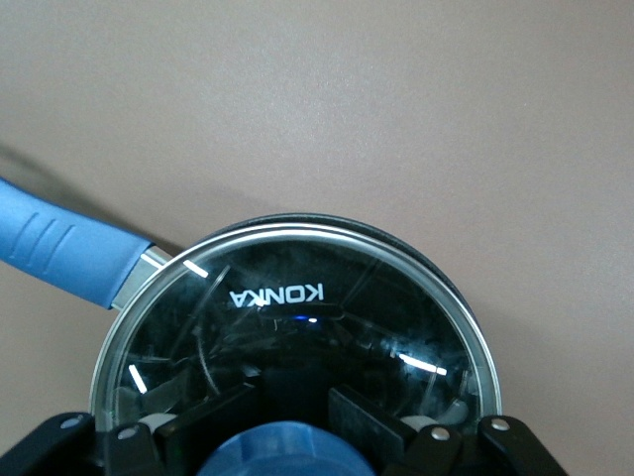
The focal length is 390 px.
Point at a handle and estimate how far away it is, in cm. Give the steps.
Position in the image: (82, 255)
Edges: (46, 280), (75, 213)
Size in the image = sqrt((75 - 46)^2 + (280 - 213)^2) = 73 px
Physical size: about 3.6 cm
Depth = focal length * physical size / size in the image = 390 * 3.6 / 73 = 19.2 cm
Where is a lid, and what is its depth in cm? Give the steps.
Position in the image: (302, 304)
Edges: (116, 321), (476, 323)
Size in the image = sqrt((476 - 116)^2 + (323 - 321)^2) = 360 px
Physical size: about 15.2 cm
Depth = focal length * physical size / size in the image = 390 * 15.2 / 360 = 16.5 cm
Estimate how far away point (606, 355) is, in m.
0.247
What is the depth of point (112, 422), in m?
0.166
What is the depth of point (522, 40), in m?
0.219
